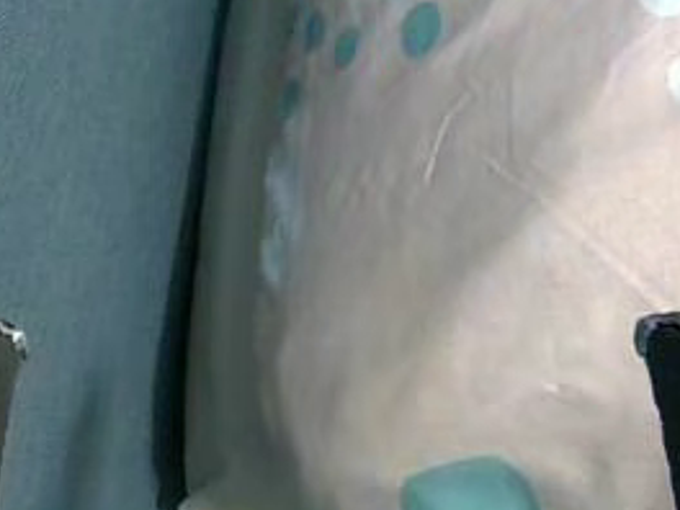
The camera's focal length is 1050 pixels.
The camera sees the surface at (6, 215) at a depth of twenty-one centimetres.
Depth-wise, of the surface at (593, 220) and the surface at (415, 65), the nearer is the surface at (593, 220).
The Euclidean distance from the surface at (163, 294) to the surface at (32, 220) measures fourteen centimetres.
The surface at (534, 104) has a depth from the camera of twenty-six centimetres.
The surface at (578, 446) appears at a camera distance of twenty-five centimetres.
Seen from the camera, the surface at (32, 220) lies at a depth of twenty-three centimetres.
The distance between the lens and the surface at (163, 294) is thirty-seven centimetres.
